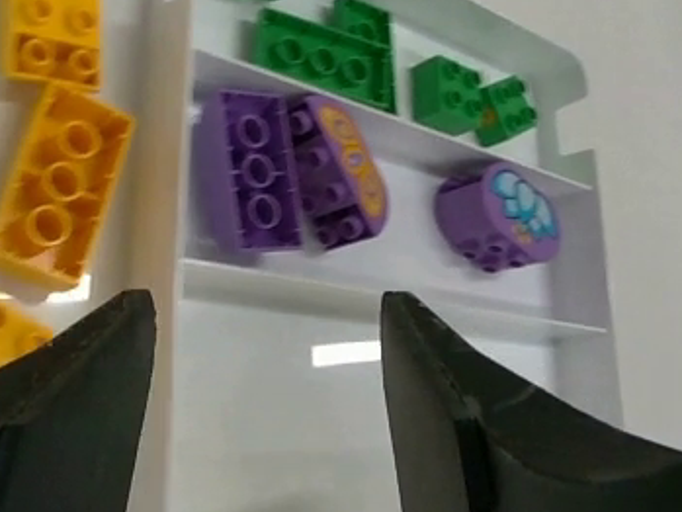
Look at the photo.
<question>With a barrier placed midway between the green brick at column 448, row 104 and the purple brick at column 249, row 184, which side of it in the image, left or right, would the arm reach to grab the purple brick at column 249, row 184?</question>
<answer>left</answer>
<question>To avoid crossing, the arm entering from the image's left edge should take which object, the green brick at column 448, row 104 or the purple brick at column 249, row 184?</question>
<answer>the purple brick</answer>
